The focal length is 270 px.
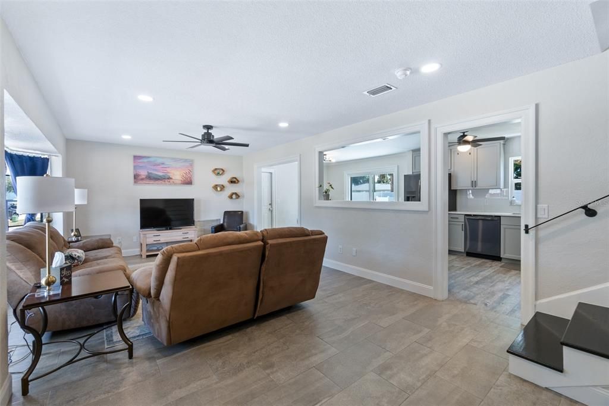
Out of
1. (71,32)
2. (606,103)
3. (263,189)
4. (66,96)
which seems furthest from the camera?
(263,189)

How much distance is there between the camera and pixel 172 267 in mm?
2033

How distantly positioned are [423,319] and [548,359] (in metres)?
1.04

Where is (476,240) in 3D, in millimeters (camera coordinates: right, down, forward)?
(3408, 738, 5348)

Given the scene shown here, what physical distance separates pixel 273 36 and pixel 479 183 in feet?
17.6

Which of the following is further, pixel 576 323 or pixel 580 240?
pixel 580 240

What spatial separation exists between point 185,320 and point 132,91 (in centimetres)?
245

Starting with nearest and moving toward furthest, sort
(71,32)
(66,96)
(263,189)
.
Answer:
(71,32), (66,96), (263,189)

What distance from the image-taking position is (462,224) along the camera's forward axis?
5520mm

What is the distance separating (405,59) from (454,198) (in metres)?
4.70

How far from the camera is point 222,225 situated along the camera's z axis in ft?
22.4

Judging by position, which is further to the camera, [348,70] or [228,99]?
[228,99]

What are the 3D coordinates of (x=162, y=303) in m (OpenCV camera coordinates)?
(-1.16, 0.82, 2.20)

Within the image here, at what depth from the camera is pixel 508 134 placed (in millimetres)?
5250

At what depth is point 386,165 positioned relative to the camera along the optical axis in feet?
25.0

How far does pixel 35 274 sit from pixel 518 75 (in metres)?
4.80

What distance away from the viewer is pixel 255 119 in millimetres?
3984

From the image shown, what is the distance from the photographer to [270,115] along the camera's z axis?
379 cm

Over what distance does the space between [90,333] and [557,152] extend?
184 inches

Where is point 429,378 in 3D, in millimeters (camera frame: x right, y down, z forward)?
(894, 1251, 1923)

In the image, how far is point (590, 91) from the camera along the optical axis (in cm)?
229

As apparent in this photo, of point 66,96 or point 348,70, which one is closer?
point 348,70

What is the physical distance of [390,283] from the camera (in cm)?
385
